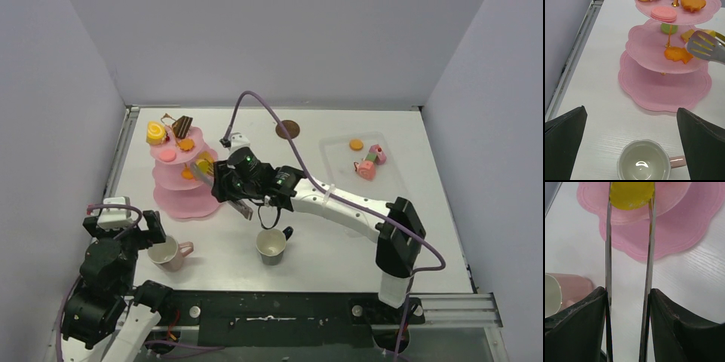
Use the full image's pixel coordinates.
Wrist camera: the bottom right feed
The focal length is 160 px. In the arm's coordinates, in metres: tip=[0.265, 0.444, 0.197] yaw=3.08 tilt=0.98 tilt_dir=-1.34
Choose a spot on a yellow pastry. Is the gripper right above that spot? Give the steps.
Yellow pastry: at (631, 195)
Going straight down, the gripper lands at: (666, 284)
Offset right in the picture ≈ 0.006 m (as if seen from straight overhead; perspective puts the point's pixel left of the landing spot)
Offset up in the picture ≈ 0.088 m
Picture right, in the arm's axes = (cos(yaw), sin(yaw)) = (cos(3.08), sin(3.08)) = (-0.998, 0.062)
Picture up, in the arm's axes = (-sin(yaw), cos(yaw)) = (-0.062, -0.998)
Move = offset right × picture right + offset up × picture up = 0.006 × (-0.998, 0.062) + 0.088 × (-0.062, -0.998) = (-0.011, -0.087) m
Goal = tip + move = (0.265, 0.444) + (-0.011, -0.087) = (0.254, 0.357) m
Length of the move = √((-0.011)² + (-0.087)²) = 0.088 m
Lined up (within 0.02 m)? 0.088 ≥ 0.02, so no
